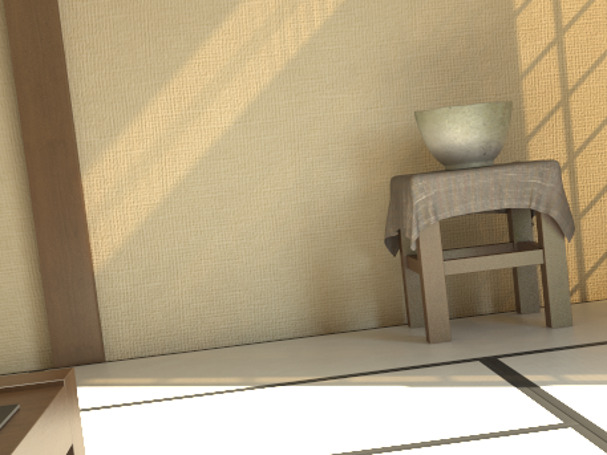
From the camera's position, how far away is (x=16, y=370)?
4.66 metres

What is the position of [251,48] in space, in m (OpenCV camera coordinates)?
(-0.20, -0.70, 4.66)

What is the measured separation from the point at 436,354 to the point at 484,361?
0.84ft

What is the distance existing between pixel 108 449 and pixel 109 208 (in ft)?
5.82

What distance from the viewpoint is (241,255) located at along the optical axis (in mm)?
4695

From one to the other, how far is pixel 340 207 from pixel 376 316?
0.46 meters

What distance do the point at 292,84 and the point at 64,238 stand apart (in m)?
1.07

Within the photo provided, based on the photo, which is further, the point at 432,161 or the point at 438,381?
the point at 432,161

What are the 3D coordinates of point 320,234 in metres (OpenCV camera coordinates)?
(0.07, 0.03, 4.71)

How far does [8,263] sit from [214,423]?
1.77m

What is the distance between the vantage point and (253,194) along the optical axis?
469cm

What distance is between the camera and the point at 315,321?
472 cm

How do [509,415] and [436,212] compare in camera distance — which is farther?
[436,212]

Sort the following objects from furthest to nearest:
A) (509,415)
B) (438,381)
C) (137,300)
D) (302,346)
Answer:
(137,300) → (302,346) → (438,381) → (509,415)

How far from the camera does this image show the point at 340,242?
4716 millimetres

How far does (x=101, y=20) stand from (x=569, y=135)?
75.1 inches

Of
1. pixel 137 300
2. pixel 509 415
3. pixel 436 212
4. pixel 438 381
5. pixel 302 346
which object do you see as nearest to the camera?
pixel 509 415

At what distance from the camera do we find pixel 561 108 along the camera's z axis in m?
4.75

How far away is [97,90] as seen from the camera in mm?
4633

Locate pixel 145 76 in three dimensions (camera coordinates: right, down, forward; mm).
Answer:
(-612, -587, 4642)

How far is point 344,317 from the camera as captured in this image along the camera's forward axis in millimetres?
4729

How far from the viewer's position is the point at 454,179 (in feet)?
13.3

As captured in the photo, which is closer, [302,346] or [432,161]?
[302,346]
